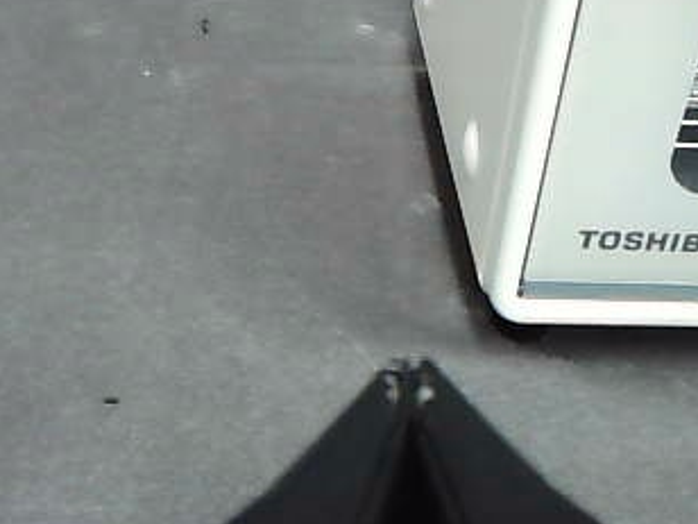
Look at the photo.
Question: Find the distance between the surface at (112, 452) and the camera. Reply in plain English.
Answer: Roughly 26.7 centimetres from the viewpoint.

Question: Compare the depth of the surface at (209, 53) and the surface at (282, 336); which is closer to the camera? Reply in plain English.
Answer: The surface at (282, 336) sits closer.

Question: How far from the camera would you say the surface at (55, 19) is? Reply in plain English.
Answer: About 46.1 centimetres.

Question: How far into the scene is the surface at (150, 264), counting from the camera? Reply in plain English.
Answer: Roughly 32.7 centimetres from the viewpoint.

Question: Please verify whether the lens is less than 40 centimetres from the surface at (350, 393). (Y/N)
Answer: Y.

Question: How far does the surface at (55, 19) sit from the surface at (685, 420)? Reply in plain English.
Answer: The distance is about 32.1 centimetres.

